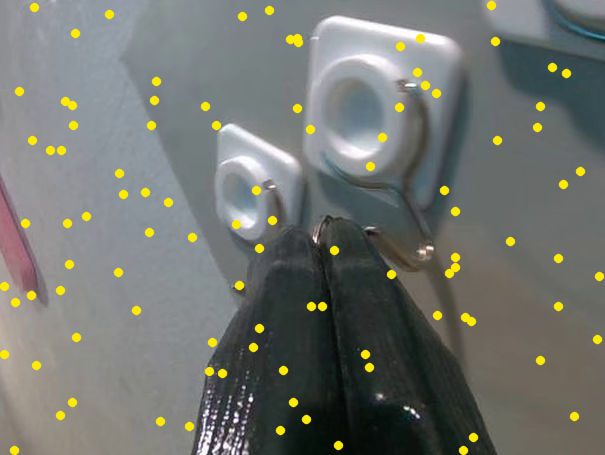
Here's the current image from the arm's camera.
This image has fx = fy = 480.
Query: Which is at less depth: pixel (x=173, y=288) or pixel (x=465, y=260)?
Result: Pixel (x=465, y=260)
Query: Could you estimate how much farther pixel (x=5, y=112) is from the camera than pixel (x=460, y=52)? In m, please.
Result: 0.307 m
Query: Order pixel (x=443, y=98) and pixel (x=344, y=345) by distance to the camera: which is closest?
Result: Pixel (x=344, y=345)
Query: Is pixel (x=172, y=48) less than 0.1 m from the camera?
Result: No
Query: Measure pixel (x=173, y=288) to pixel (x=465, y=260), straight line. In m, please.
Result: 0.183 m
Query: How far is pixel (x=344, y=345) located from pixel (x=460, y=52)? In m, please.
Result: 0.067 m
